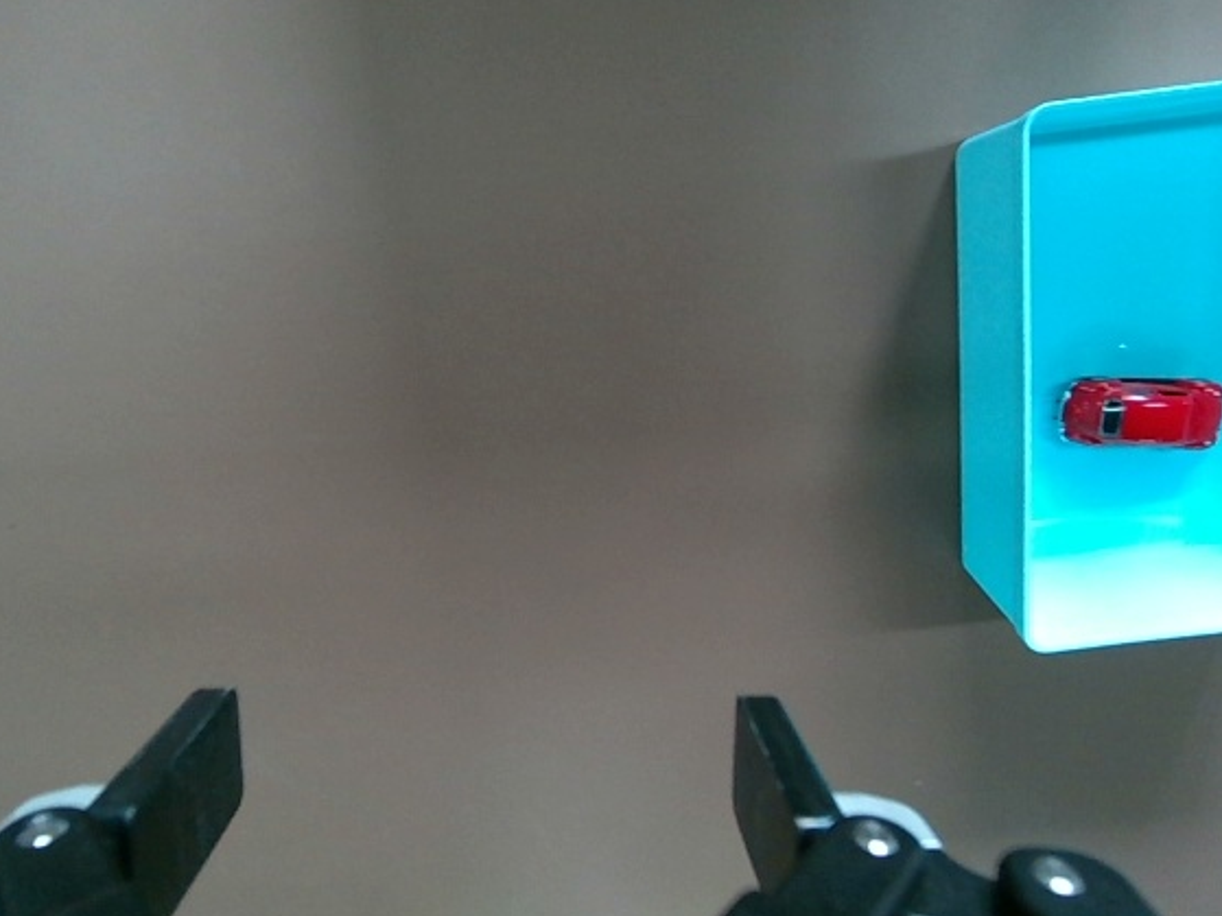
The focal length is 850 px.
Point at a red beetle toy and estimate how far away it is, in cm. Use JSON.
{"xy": [1168, 414], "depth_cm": 54.6}
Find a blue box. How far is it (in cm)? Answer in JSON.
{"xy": [1100, 206], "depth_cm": 55.5}
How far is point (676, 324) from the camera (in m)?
0.571
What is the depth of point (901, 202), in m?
0.554
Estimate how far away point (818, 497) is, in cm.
59.6
